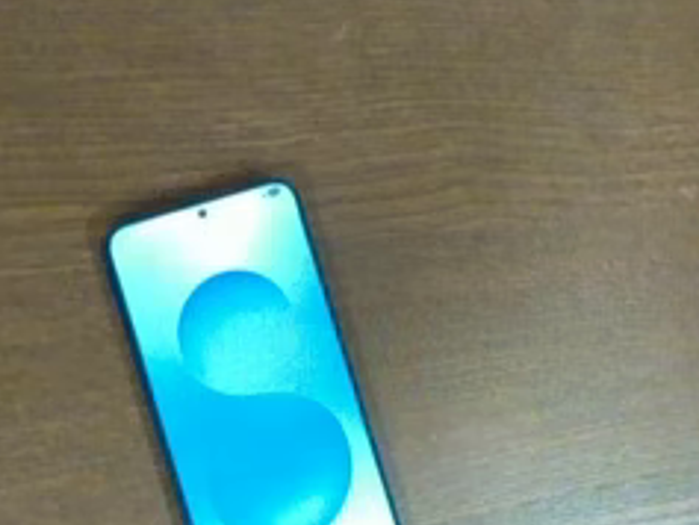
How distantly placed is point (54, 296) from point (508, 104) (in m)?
0.20

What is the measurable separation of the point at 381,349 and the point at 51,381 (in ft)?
0.41

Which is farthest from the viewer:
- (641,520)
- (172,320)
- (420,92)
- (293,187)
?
(641,520)

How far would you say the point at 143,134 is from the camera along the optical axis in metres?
0.35

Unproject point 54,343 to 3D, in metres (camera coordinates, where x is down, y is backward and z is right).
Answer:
(0.028, -0.339, -0.104)

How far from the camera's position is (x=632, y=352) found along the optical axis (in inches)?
16.93

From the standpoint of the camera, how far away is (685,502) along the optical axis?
1.429 ft

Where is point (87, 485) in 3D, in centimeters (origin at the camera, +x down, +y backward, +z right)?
(7.7, -34.1, -9.2)

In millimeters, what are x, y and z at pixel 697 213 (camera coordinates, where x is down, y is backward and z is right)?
(-23, -449, 163)

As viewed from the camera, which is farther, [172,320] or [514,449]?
[514,449]

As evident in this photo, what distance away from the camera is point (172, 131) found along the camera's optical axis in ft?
1.18

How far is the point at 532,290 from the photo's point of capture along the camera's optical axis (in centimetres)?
41.3

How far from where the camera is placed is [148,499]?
1.143ft

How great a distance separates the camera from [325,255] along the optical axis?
37.9 centimetres

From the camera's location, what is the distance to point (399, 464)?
1.264 feet

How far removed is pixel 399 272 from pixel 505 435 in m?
0.08

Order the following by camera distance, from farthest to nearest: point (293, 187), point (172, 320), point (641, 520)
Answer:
point (641, 520) > point (293, 187) > point (172, 320)

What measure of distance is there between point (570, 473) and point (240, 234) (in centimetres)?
17.6

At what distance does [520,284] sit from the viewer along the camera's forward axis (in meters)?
0.41

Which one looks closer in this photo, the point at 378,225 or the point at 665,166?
the point at 378,225

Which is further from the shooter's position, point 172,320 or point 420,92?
point 420,92

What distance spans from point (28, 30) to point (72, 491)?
0.539ft

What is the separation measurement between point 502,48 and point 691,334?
157 millimetres
